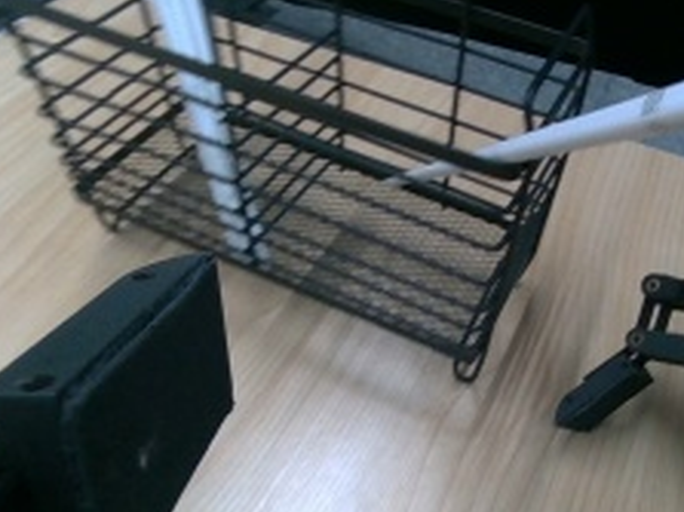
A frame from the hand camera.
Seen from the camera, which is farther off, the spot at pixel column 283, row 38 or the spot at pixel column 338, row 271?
The spot at pixel column 283, row 38
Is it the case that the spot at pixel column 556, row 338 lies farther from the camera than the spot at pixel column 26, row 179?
No
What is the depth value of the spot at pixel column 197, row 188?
36.9 cm
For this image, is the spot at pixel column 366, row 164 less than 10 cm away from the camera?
No
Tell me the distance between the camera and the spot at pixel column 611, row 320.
30.4 cm
